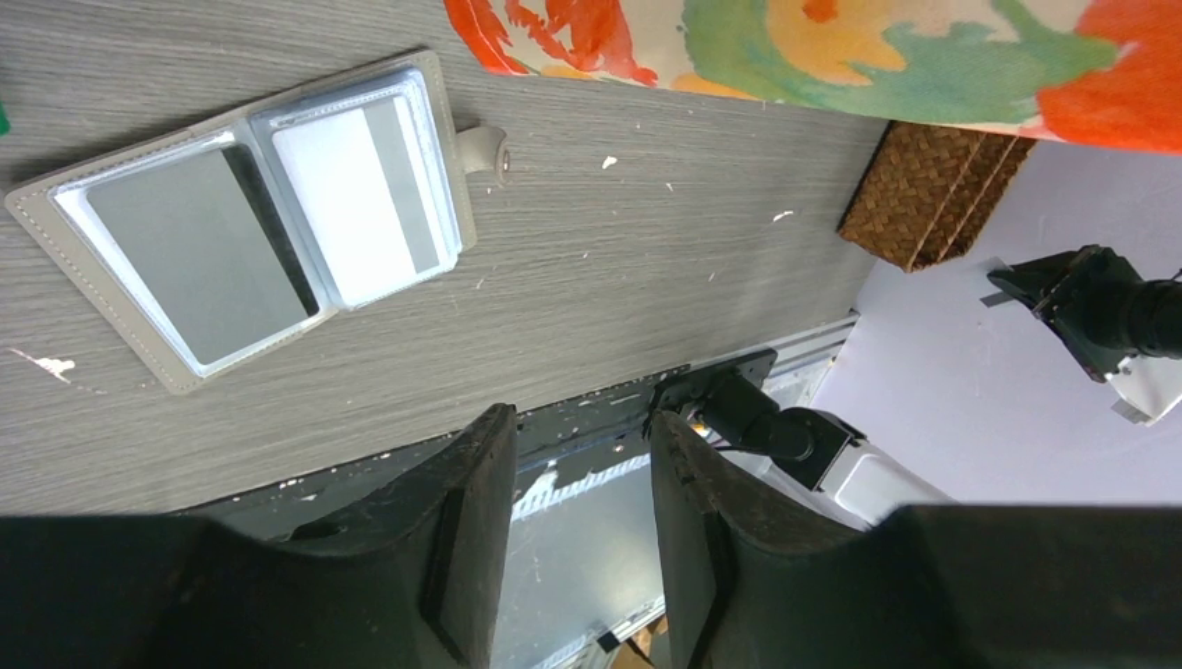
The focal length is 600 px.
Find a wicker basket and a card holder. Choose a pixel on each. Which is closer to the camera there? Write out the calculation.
Wicker basket: pixel (941, 170), depth: about 53.2 cm
Card holder: pixel (252, 223), depth: about 23.9 cm
Compare the depths: 23.9 < 53.2
Closer: card holder
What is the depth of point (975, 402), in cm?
73.2
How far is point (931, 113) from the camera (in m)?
0.096
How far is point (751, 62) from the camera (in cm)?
11.2
